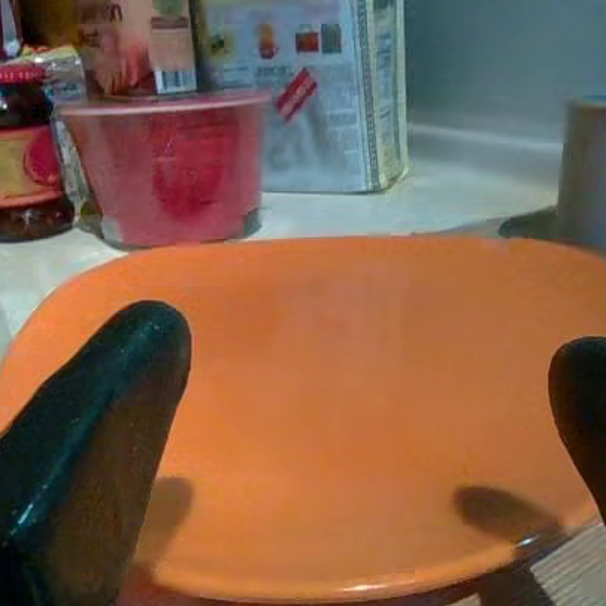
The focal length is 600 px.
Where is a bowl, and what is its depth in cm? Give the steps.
Location: (172, 167)
Edge pixels: (87, 176), (260, 164)
Apparent span = √((260 − 87)² + (176 − 164)²) = 173 px
Actual span ≈ 10.3 cm
Distance = focal length × actual span / apparent span = 600 × 10.3 / 173 = 35.7 cm
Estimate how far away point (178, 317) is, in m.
0.10
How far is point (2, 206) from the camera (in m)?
0.39
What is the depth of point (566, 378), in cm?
9.6
